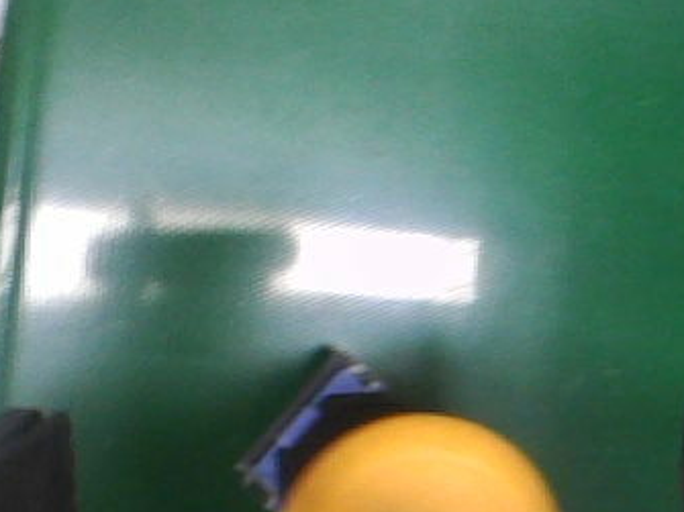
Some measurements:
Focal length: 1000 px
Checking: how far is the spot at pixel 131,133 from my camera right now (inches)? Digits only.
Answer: 7.9
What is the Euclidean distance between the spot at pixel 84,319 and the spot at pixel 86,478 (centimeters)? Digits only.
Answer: 3.1
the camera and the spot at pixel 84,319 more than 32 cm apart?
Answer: nope
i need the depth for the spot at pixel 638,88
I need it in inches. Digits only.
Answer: 8.3
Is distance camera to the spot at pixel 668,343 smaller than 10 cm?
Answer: nope
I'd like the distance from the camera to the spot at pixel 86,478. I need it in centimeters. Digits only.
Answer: 19.9
